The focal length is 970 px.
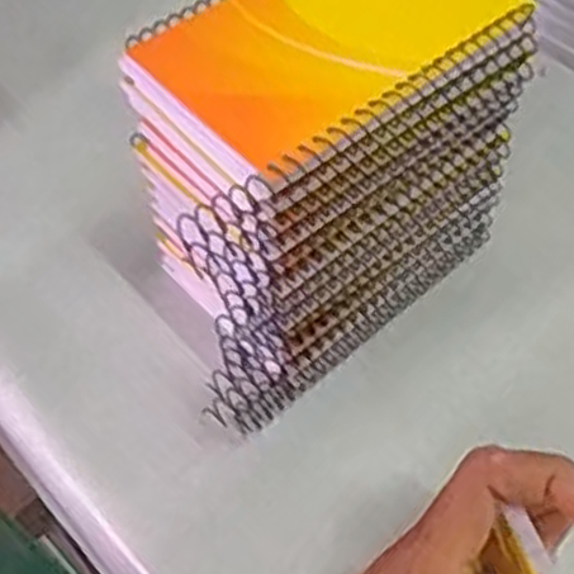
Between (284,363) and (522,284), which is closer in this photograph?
(284,363)

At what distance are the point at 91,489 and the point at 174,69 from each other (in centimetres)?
17.1

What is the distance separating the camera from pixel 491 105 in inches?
14.70

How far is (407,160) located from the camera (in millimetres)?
358

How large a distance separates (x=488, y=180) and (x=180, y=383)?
15.9 centimetres

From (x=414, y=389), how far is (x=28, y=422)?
0.16 meters

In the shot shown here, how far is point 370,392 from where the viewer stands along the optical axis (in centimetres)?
41.5

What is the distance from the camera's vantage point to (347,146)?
1.064 feet

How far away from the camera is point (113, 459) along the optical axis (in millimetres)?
399

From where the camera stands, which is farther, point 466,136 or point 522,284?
point 522,284

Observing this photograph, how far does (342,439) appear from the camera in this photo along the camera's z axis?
403mm

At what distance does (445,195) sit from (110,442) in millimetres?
172

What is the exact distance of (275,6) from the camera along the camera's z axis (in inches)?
14.16

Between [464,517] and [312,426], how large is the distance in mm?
113

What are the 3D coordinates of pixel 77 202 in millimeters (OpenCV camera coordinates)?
(-104, -42, 476)

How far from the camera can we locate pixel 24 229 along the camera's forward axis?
1.523ft

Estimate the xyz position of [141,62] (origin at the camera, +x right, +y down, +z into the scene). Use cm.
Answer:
(-5.2, -8.1, 34.5)

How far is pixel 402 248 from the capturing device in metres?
0.40

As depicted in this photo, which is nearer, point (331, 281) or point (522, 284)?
point (331, 281)

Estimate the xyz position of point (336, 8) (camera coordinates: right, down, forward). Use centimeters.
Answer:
(1.9, -10.5, 36.3)
